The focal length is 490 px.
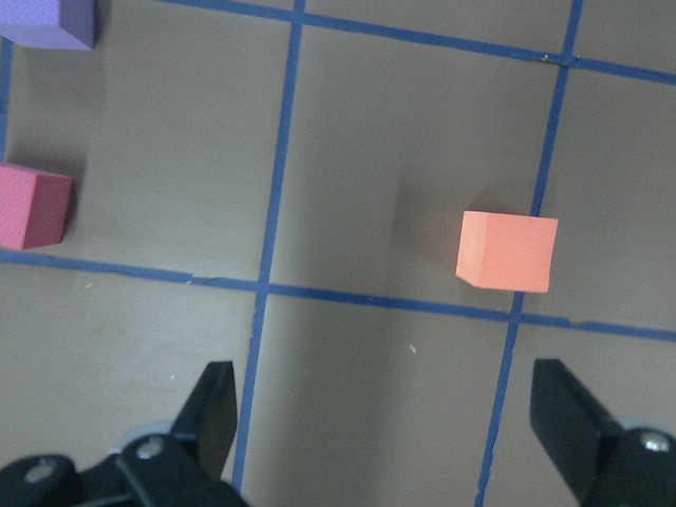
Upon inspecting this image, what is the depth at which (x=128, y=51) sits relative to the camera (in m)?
0.423

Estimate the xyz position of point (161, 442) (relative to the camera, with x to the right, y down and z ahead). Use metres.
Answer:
(-0.039, 0.040, 0.103)

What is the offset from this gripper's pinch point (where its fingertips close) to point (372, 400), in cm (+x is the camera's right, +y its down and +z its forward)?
(1.3, 10.4, 31.5)

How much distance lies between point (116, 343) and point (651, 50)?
56.0 centimetres

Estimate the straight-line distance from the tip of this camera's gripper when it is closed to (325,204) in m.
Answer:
0.302

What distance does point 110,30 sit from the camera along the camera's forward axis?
0.420 meters

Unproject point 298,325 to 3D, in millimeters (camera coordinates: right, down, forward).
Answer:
(-45, 69, 460)

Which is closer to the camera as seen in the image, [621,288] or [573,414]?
[573,414]

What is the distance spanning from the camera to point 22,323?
444mm

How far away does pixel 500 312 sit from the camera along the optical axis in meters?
0.473

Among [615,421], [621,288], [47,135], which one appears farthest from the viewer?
[621,288]

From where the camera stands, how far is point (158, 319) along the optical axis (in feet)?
1.480

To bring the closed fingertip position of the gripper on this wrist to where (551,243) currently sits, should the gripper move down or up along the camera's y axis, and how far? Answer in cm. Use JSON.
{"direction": "up", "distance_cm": 4.6}

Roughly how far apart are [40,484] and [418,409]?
0.424m

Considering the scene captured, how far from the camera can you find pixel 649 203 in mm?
469

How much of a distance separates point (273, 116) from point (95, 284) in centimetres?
21.9

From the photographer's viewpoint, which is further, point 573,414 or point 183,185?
point 183,185

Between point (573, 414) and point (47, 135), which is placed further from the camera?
point (47, 135)

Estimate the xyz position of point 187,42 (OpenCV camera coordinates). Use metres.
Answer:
(-0.137, -0.180, 0.425)

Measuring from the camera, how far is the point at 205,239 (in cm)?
44.5

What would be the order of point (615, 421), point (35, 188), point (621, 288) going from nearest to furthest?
point (615, 421)
point (35, 188)
point (621, 288)

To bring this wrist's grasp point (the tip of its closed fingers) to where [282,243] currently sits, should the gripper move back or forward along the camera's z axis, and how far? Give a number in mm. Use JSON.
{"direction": "forward", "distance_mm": 291}

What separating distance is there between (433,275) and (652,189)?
22.4cm

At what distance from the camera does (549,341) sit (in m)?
0.479

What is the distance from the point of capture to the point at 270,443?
47.2 centimetres

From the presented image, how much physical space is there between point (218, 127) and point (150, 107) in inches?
2.36

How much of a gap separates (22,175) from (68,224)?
2.80 inches
